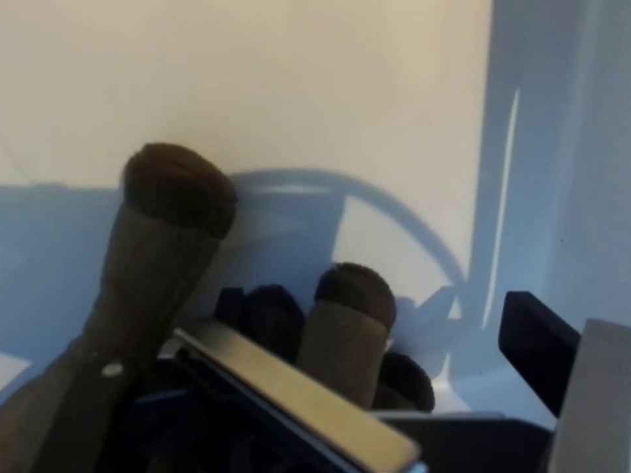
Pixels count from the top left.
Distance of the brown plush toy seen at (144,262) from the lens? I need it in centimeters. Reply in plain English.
The camera sees the brown plush toy seen at (144,262) at a depth of 12.5 centimeters.
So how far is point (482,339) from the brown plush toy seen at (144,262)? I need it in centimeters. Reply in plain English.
The vector from point (482,339) to the brown plush toy seen at (144,262) has a length of 15.0 centimeters.
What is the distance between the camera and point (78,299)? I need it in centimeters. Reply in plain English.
The camera is separated from point (78,299) by 16.6 centimeters.
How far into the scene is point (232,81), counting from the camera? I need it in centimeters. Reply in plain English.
Along the camera's viewing axis, point (232,81) is 14.4 centimeters out.
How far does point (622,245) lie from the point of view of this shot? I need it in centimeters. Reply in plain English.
The photo places point (622,245) at a depth of 17.0 centimeters.
